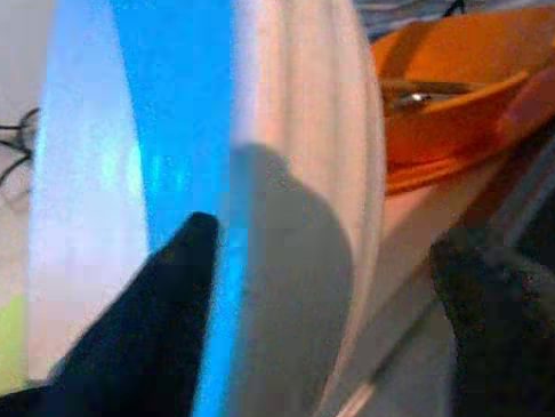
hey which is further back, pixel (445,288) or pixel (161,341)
Pixel (445,288).

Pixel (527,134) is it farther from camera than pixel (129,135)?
Yes.

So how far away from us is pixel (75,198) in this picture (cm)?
~18.4 centimetres.

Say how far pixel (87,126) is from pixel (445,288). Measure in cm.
~14.9 centimetres.

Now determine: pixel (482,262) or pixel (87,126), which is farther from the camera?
Pixel (87,126).

